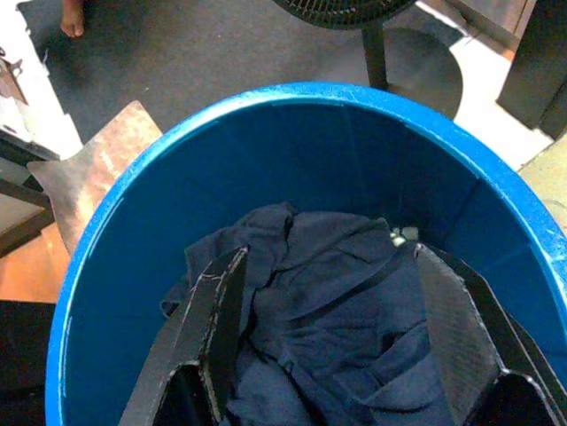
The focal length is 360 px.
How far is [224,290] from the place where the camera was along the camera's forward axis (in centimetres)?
8.7

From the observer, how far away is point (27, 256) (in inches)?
40.20

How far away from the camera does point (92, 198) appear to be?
0.98 m

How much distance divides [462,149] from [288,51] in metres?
0.85

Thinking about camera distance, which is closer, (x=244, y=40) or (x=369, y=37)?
(x=369, y=37)

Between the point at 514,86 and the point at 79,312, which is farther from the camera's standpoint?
the point at 514,86

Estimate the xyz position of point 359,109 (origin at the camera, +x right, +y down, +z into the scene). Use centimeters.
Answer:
(4.0, -5.7, 20.1)

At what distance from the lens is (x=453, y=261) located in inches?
3.77

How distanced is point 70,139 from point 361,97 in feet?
3.69

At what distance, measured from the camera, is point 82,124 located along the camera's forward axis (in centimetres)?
107.6

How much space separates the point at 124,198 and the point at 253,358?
0.19 metres

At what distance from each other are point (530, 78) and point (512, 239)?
62.0cm

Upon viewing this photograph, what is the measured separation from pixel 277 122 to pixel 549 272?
17.0cm

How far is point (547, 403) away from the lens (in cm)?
7.4

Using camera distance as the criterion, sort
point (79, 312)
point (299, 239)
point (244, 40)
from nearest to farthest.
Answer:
point (79, 312) → point (299, 239) → point (244, 40)

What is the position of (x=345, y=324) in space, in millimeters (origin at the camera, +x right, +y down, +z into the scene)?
(51, 98, 318)

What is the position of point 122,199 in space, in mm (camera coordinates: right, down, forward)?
(-117, -10, 256)

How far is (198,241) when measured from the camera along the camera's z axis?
1.083ft

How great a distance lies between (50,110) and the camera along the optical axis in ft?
3.74

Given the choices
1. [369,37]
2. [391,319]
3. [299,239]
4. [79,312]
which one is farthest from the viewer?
[369,37]

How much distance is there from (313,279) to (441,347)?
0.838ft

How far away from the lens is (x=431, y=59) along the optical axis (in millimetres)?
803

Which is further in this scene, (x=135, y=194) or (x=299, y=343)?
(x=299, y=343)
